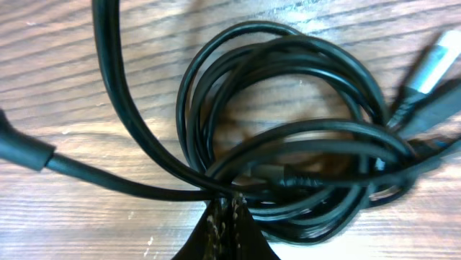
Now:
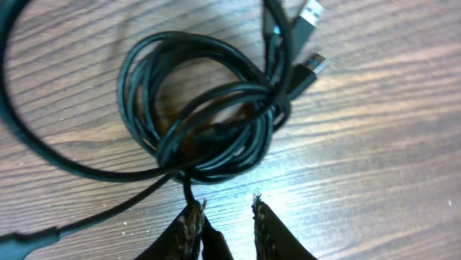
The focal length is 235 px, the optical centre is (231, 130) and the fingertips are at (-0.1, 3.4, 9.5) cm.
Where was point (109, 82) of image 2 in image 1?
[164, 66]
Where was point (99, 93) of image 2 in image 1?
[148, 78]
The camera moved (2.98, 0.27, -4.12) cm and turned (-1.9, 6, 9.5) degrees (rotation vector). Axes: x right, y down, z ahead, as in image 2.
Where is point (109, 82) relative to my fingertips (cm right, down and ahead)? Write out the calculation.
In image 1: (164, 66)
Lens distortion: small
Corrected for the turn = (164, 66) rotated by (1.9, -6, -9.5) degrees = (125, 70)
Disparity in x = 125 - 109 = 16 px
Pixels from centre = 125 - 231 = -106 px
Depth = (focal length * move right - pixels from centre * move ahead) / disparity = (235 * 2.98 - (-106) * (-4.12)) / 16 = (700.3 - 436.72) / 16 = 263.58 / 16 = 16.5 cm
Right of the camera = (x - centre x) * depth / focal length = (109 - 231) * 16.5 / 235 = -8.6 cm
Down from the camera = (y - centre y) * depth / focal length = (82 - 130) * 16.5 / 235 = -3.4 cm
Offset = (right, down, depth) - fingertips = (-8.6, -3.4, 16.5) - (-0.1, 3.4, 9.5) = (-8.5, -6.8, 7.0) cm
Between the fingers? no
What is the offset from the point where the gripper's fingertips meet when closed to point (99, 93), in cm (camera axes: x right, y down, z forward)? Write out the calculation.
In image 1: (148, 78)
Lens distortion: small, but there's too little parallax to triangulate reliably
Depth ~ 15.8 cm
Right of the camera = (x - centre x) * depth / focal length = (99 - 231) * 15.8 / 235 = -8.9 cm
Down from the camera = (y - centre y) * depth / focal length = (93 - 130) * 15.8 / 235 = -2.5 cm
Offset = (right, down, depth) - fingertips = (-8.9, -2.5, 15.8) - (-0.1, 3.4, 9.5) = (-8.8, -5.9, 6.3) cm
Between the fingers? no
